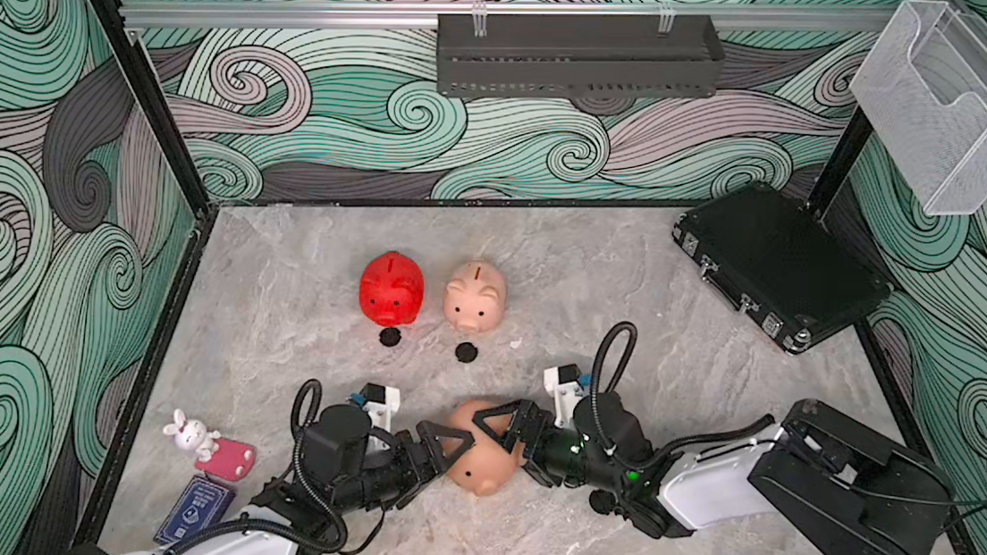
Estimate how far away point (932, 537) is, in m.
0.468
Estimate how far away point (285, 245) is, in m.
1.177
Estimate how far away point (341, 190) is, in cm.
123.6
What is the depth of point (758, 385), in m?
0.994
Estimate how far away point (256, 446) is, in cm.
92.2
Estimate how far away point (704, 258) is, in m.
1.106
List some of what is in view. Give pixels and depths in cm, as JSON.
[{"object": "red piggy bank", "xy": [392, 288], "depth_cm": 99.4}]
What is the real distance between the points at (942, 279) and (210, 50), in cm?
117.3
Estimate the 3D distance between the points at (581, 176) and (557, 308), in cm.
29.4
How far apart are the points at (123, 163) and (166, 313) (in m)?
0.271
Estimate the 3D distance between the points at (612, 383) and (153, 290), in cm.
78.8
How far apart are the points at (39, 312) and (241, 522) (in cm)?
47.0
